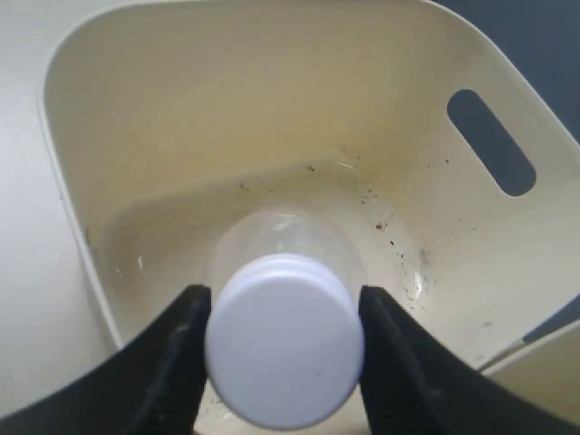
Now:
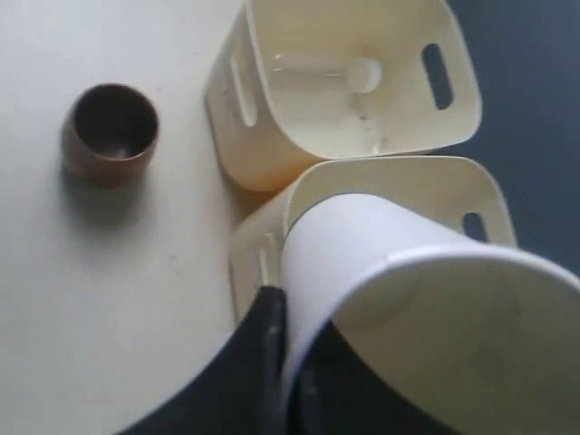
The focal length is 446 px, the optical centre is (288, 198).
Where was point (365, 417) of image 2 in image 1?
on the gripper
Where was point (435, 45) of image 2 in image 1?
[470, 93]
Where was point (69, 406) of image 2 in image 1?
out of view
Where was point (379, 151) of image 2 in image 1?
[422, 276]
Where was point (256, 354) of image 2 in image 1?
on the gripper
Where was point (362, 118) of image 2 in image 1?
[379, 226]
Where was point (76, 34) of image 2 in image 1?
out of view
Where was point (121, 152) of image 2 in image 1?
out of view
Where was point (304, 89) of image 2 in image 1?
[275, 207]
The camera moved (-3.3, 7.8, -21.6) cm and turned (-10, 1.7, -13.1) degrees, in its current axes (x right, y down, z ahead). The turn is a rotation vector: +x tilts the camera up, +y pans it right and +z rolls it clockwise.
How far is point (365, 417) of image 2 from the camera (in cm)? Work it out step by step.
In image 1: it moves with the camera, so can't triangulate
Depth by eye ≈ 6.3 cm
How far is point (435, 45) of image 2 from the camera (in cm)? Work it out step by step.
In image 1: (470, 93)
Lens distortion: small
With the camera's turn undone = (470, 93) rotated by (10, -1.7, 13.1) degrees = (492, 55)
Shift in x = 492 - 435 = 57 px
Pixels from centre = 492 - 288 = 204 px
Depth = (focal length × move right - pixels from centre × move ahead) / shift = (446 × (-3.3) - 204 × (-21.6)) / 57 = (-1471.8 - (-4406.4)) / 57 = 2934.6 / 57 = 51.5 cm
